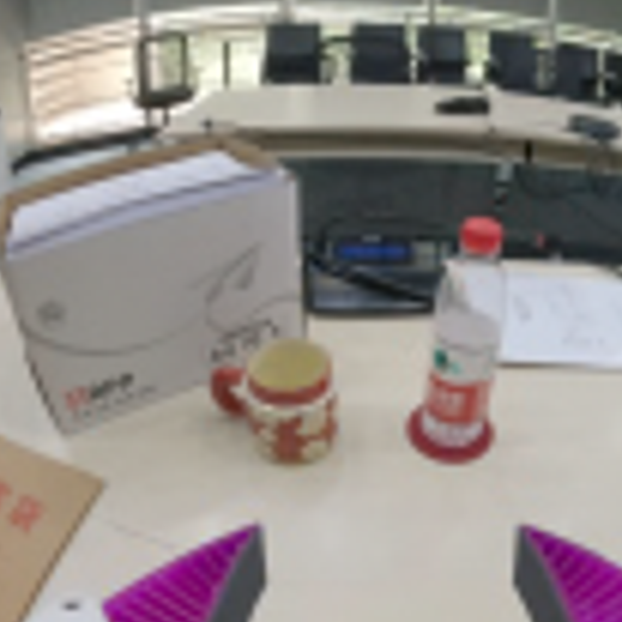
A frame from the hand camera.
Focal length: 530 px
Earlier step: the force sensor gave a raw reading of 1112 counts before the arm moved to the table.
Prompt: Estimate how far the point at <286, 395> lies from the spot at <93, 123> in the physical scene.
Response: 513.0cm

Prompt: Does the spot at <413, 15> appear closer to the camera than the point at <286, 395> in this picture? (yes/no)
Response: No

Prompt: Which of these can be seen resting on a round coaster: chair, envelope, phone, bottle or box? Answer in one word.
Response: Bottle

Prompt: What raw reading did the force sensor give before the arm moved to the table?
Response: The force sensor gave a raw reading of 1112 counts.

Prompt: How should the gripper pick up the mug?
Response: Keep it upright and grip it gently but firmly around the body or by the handle, in case there is liquid inside.

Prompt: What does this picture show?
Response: A gripper with purple fingers faces a pale table holding a patterned mug, a clear bottle, a box and some papers, with office chairs in the background.

